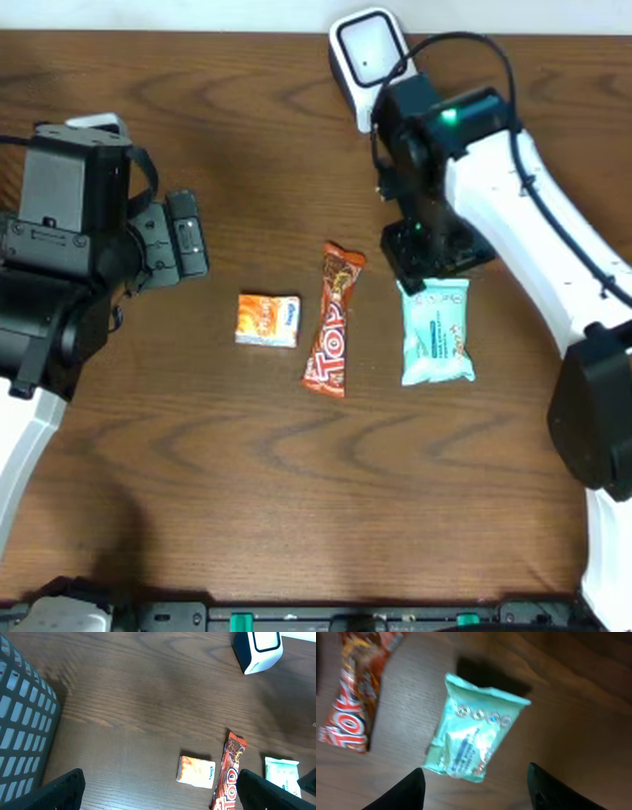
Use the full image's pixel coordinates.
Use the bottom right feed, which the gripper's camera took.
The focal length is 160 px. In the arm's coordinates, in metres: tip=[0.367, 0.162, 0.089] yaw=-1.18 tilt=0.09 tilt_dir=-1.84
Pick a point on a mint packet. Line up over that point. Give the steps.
Mint packet: at (474, 733)
Going straight down, the gripper lands at: (468, 723)
Error right in the picture: about 0.005 m
Error up in the picture: about -0.011 m
Picture right, in the arm's axes = (cos(yaw), sin(yaw)) = (cos(-1.18), sin(-1.18)) = (0.381, -0.925)
Picture up, in the arm's axes = (-sin(yaw), cos(yaw)) = (0.925, 0.381)
Move = error right * picture right + error up * picture up = 0.005 * (0.381, -0.925) + (-0.011) * (0.925, 0.381) = (-0.008, -0.009) m
Goal = tip + move = (0.367, 0.162) + (-0.008, -0.009) = (0.359, 0.153) m
Distance to move = sqrt((-0.008)^2 + (-0.009)^2) = 0.012 m
Lined up before the move (within 0.02 m)? 0.012 < 0.02, so yes
